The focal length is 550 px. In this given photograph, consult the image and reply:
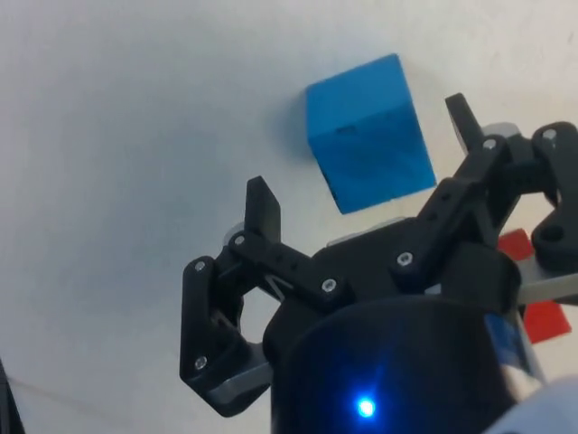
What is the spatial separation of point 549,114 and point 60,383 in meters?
0.42

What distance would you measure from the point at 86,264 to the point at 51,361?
12.4 centimetres

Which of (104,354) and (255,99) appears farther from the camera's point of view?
(104,354)

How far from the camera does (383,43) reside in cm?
27.1

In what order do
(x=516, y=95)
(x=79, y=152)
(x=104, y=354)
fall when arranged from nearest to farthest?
(x=516, y=95)
(x=79, y=152)
(x=104, y=354)

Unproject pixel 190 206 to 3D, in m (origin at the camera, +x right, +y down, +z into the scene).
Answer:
(-0.062, -0.012, 0.340)

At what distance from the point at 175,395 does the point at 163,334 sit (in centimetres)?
8.3

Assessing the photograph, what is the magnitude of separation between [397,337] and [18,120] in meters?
0.27

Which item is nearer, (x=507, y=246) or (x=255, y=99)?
(x=255, y=99)

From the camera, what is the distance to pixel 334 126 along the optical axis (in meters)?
0.24

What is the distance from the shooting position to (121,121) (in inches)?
11.93

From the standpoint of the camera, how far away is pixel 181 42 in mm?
273

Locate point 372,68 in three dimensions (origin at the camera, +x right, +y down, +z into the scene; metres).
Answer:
(0.040, -0.077, 0.268)

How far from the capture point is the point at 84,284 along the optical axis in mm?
388

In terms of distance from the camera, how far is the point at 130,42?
10.79 inches

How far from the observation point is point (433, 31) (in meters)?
0.27

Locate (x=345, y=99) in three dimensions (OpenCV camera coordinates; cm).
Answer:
(2.6, -6.0, 25.7)

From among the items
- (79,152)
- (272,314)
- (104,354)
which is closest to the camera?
(79,152)

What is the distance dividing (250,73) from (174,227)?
0.387 feet

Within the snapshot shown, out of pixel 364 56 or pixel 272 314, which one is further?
pixel 272 314

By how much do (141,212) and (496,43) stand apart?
222 mm

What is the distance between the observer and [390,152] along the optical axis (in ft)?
0.81

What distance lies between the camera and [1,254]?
37.1 centimetres
